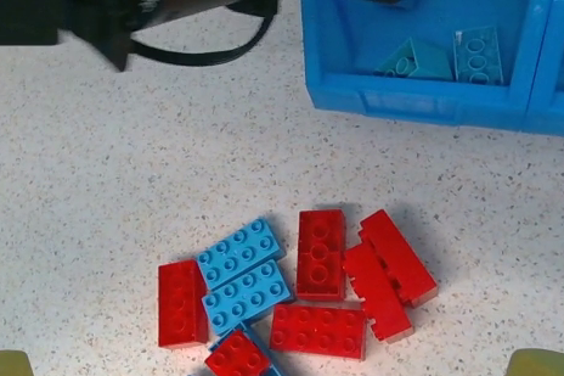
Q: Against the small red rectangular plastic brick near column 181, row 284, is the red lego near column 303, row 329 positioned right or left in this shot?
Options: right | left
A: right
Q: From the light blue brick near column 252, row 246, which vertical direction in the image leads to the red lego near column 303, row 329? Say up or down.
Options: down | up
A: down
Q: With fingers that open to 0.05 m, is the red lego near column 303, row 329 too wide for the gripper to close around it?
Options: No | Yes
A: No
